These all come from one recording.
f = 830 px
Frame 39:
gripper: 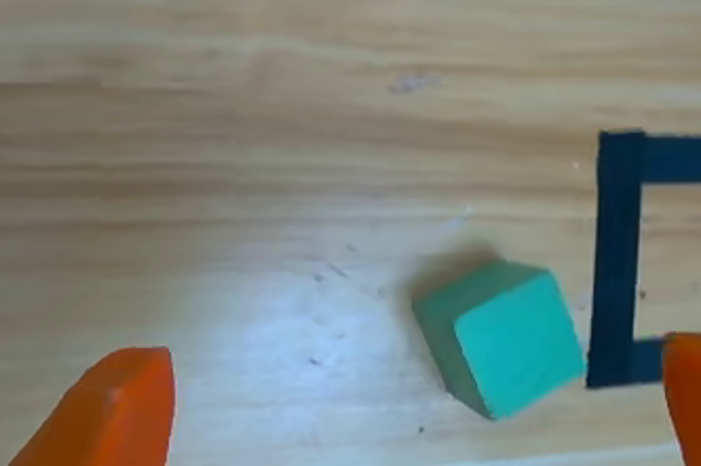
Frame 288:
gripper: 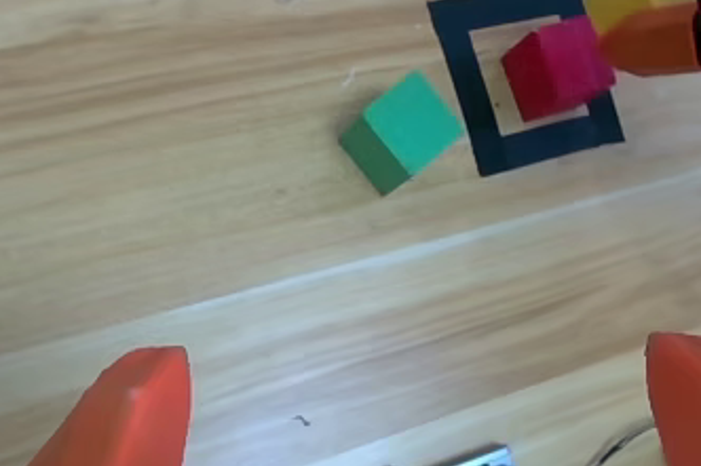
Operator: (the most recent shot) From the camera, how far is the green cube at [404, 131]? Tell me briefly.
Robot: Approximately 0.405 m.
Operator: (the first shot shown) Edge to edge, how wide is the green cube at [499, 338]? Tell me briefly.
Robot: 0.051 m, roughly.
